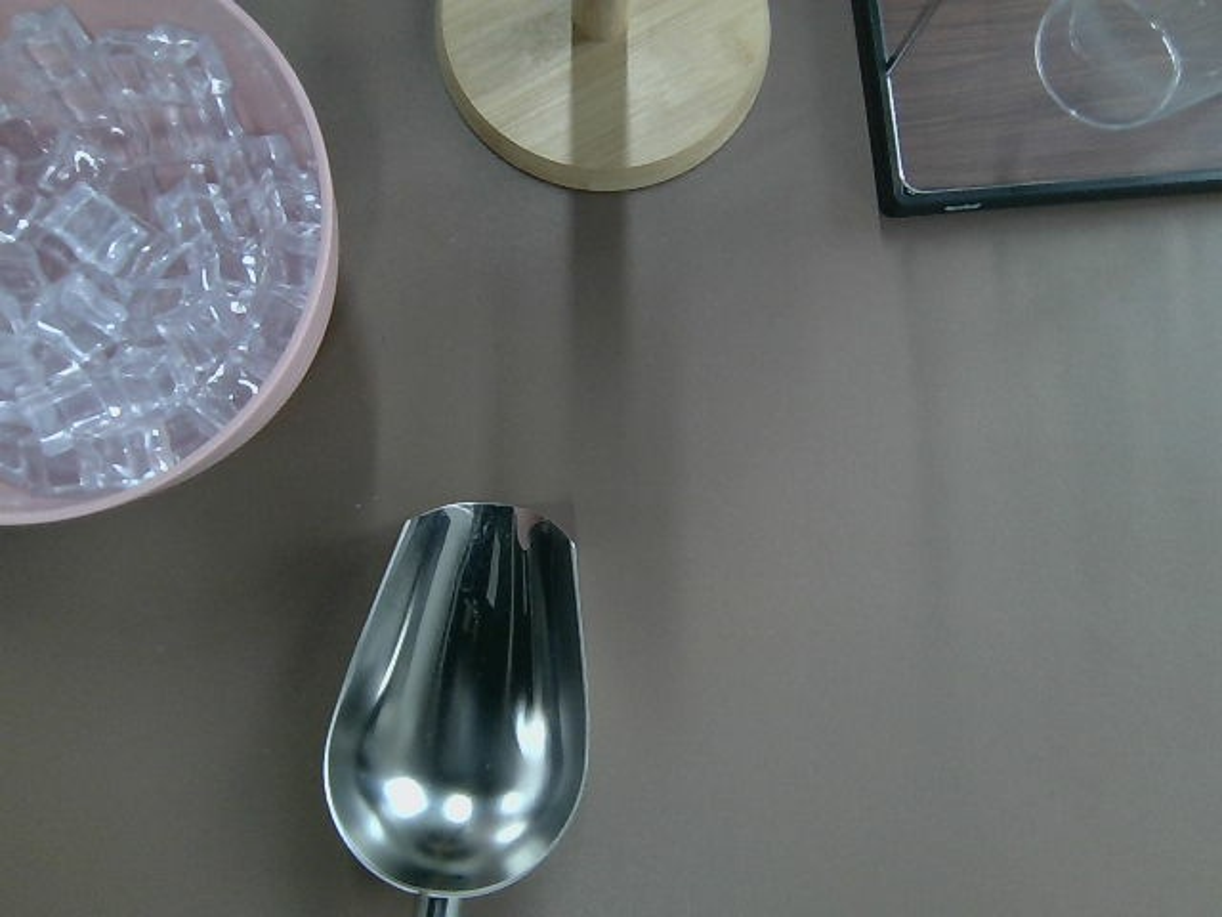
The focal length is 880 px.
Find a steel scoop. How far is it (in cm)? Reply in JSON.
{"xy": [455, 740], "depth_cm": 33.3}
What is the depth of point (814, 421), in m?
0.39
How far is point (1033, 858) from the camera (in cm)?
37.0
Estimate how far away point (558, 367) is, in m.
0.38
